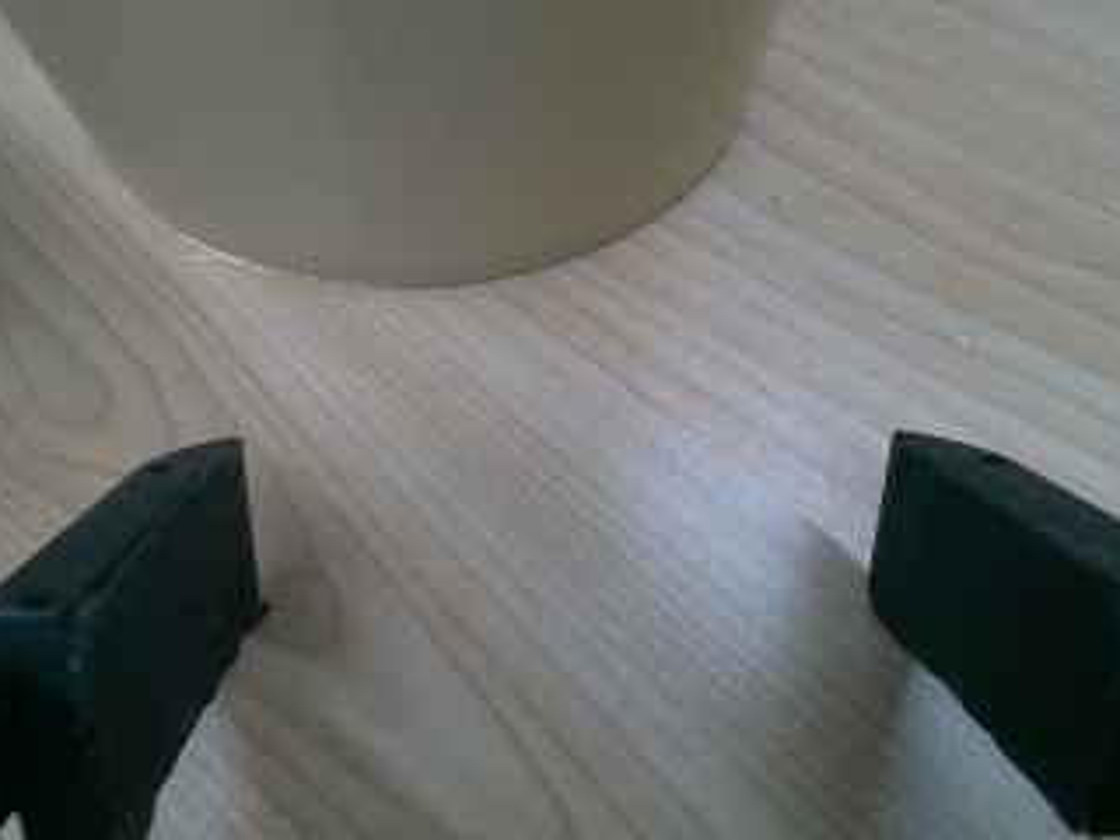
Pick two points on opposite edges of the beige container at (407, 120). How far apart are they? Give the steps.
True span ~ 10.6 cm
Opposite edges: (96, 143), (729, 143)
Span in the image = 729 - 96 = 633 px
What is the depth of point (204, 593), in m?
0.074
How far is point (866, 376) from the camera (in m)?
0.117
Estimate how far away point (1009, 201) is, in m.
0.134
